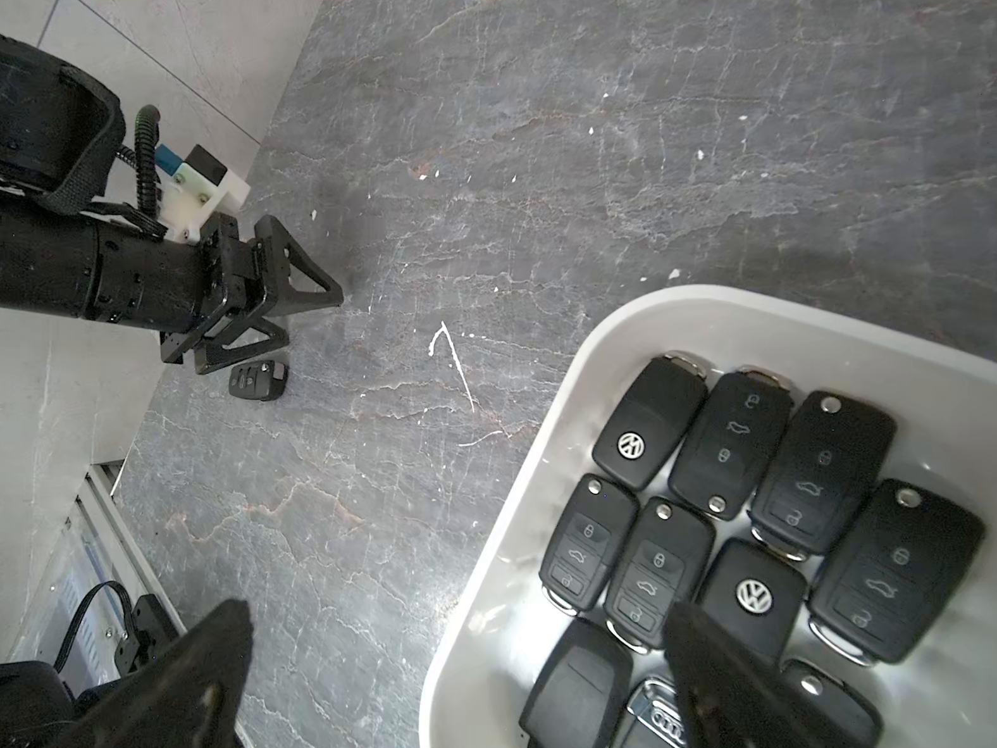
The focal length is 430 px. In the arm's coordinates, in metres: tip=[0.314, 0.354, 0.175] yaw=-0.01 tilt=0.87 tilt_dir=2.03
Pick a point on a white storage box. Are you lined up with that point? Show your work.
White storage box: pixel (535, 457)
Going straight down, the gripper lands at: (599, 560)
Offset right in the image ~ -0.014 m
Offset up in the image ~ 0.044 m
Image right, in the arm's axes = (cos(yaw), sin(yaw)) = (cos(-0.01), sin(-0.01)) = (1.000, -0.010)
Image up, in the arm's axes = (-sin(yaw), cos(yaw)) = (0.010, 1.000)
Move = offset right * image right + offset up * image up = -0.014 * (1.000, -0.010) + 0.044 * (0.010, 1.000) = (-0.014, 0.044) m
New position = tip + move = (0.314, 0.354) + (-0.014, 0.044) = (0.300, 0.398) m
Distance to move = sqrt((-0.014)**2 + 0.044**2) = 0.046 m
Lined up (within 0.02 m)? 0.046 >= 0.02, so no
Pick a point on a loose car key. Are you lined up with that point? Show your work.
Loose car key: pixel (259, 378)
Going straight down, the gripper lands at: (599, 560)
Offset right in the image ~ -0.293 m
Offset up in the image ~ 0.130 m
Image right, in the arm's axes = (cos(yaw), sin(yaw)) = (cos(-0.01), sin(-0.01)) = (1.000, -0.010)
Image up, in the arm's axes = (-sin(yaw), cos(yaw)) = (0.010, 1.000)
Move = offset right * image right + offset up * image up = -0.293 * (1.000, -0.010) + 0.130 * (0.010, 1.000) = (-0.292, 0.133) m
New position = tip + move = (0.314, 0.354) + (-0.292, 0.133) = (0.022, 0.487) m
Distance to move = sqrt((-0.292)**2 + 0.133**2) = 0.321 m
Lined up (within 0.02 m)? 0.321 >= 0.02, so no
